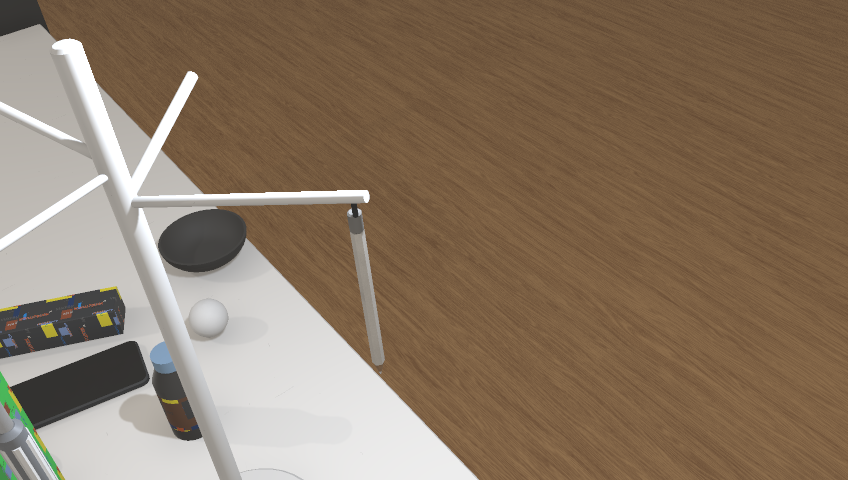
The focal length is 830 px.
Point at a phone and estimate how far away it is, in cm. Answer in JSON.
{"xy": [82, 384], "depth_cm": 88.2}
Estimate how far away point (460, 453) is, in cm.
163.1
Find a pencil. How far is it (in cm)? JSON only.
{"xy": [366, 288], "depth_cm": 47.6}
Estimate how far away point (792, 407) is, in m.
1.655
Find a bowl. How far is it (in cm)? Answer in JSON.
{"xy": [203, 240], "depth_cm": 106.2}
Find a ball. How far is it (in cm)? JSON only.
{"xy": [208, 317], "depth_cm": 90.6}
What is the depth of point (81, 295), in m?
0.949
